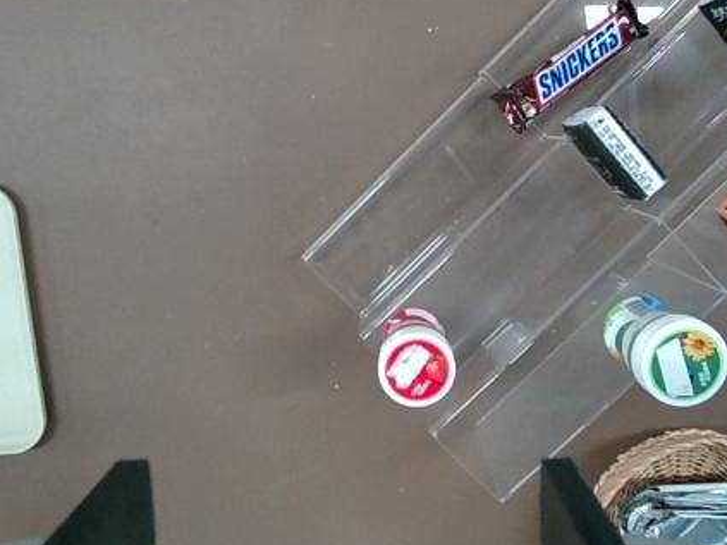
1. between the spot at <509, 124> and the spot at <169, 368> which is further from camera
the spot at <169, 368>
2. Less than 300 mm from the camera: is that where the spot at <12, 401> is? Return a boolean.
false
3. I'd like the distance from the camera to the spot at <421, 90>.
600 mm
